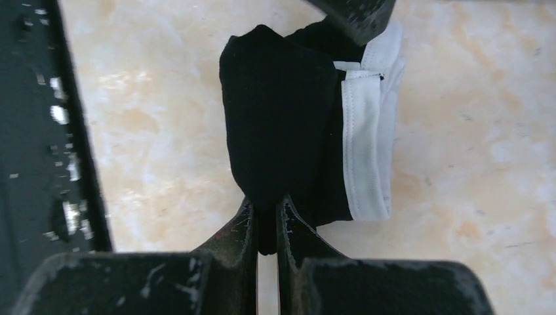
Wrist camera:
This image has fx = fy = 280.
The z-distance from the camera to the spot at column 63, row 192 is 16.1 centimeters.
The z-distance from the camera to the spot at column 507, row 148 is 18.1 centimeters.
The z-distance from the camera to the spot at column 92, row 124 is 16.7 centimeters.
The z-distance from the camera to the spot at column 300, row 123 is 13.8 centimeters.
The z-distance from the camera to the spot at column 61, row 55 is 16.9 centimeters.
The z-distance from the camera to the spot at column 47, row 154 is 16.2 centimeters.
The spot at column 83, row 282 is at a depth of 3.1 centimeters.
The direct distance between the spot at column 507, row 148 and the spot at column 47, row 154 works out to 28.2 centimeters.
